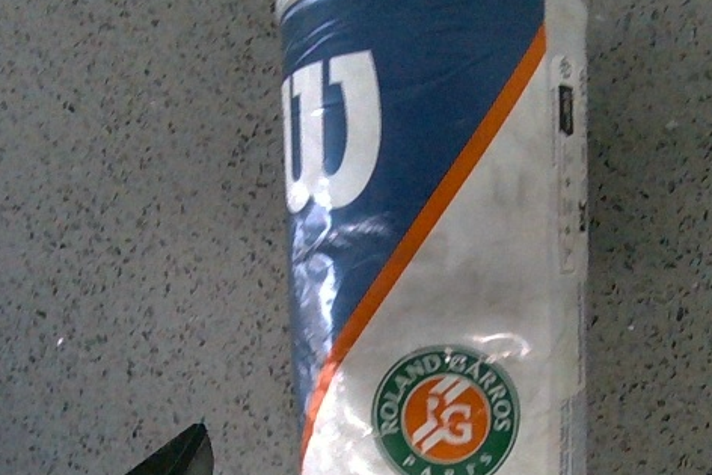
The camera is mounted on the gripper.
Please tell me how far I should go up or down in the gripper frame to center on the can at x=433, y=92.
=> Up 1.9 inches.
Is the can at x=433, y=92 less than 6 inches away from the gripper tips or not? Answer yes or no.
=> Yes.
